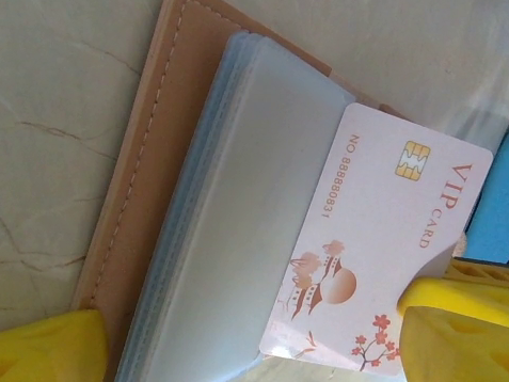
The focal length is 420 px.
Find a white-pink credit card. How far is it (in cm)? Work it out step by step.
Pixel: (382, 236)
Opposite edges: (333, 366), (421, 127)
Size in pixels = sqrt((421 - 333)^2 + (366 - 127)^2) = 255 px
Real size ≈ 8.6 cm
Distance from the camera = focal length * real size / size in pixels = 420 * 8.6 / 255 = 14.2 cm
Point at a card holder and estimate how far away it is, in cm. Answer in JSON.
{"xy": [142, 204], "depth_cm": 9.2}
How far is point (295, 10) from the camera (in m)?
0.113
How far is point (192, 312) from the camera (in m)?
0.099
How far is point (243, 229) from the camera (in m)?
0.105
